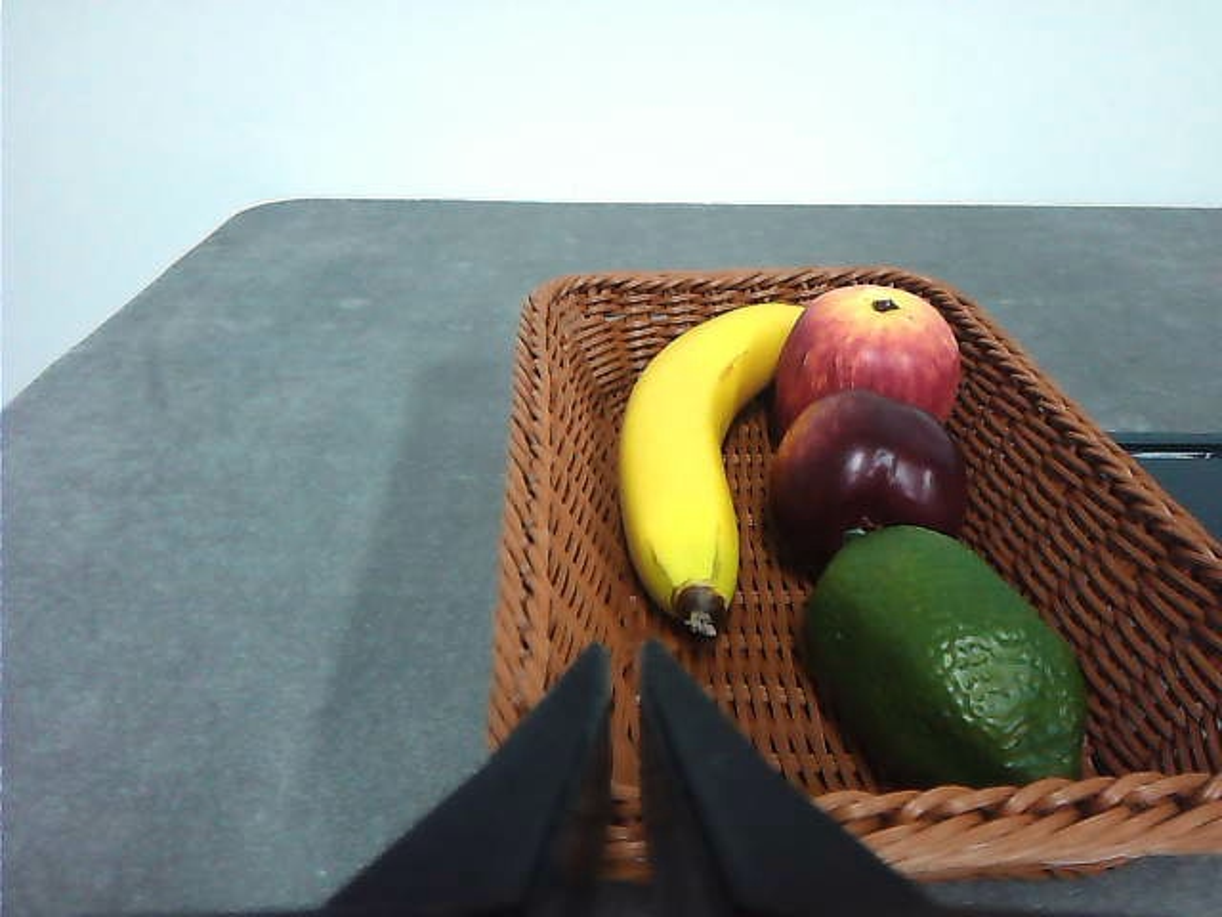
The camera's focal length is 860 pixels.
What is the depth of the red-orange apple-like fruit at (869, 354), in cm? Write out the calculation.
Actual span ≈ 6.8 cm
Opposite edges: (779, 359), (958, 350)
Apparent span = √((958 - 779)² + (359 - 350)²) = 179 px
Distance = focal length × actual span / apparent span = 860 × 6.8 / 179 = 32.7 cm
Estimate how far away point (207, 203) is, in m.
0.70
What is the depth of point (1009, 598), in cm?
22.4
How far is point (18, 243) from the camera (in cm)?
69.8
